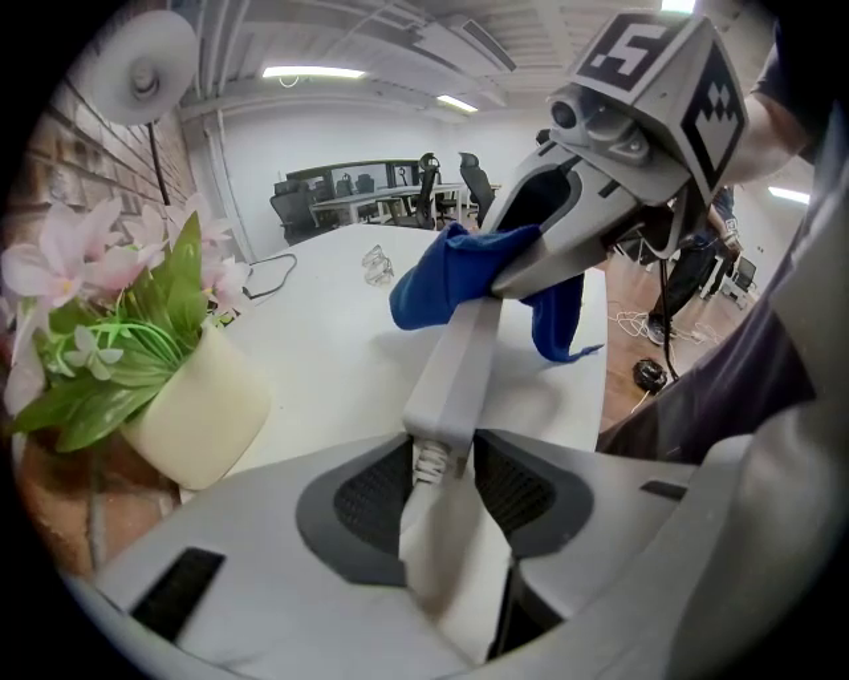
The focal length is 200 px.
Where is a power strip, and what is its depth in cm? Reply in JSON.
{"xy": [459, 365], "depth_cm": 10.6}
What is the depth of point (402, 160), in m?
3.339
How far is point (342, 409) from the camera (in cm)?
13.8
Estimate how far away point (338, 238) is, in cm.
51.6
